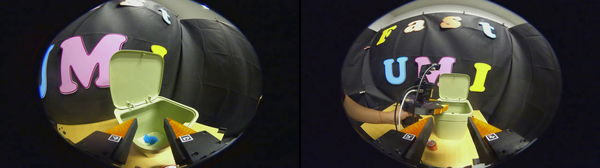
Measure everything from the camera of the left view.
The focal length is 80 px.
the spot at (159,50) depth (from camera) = 0.483 meters
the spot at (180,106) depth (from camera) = 0.223 meters
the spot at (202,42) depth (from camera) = 0.545 meters
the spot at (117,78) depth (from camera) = 0.184 meters
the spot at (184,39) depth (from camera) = 0.652 meters
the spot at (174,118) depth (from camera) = 0.251 meters
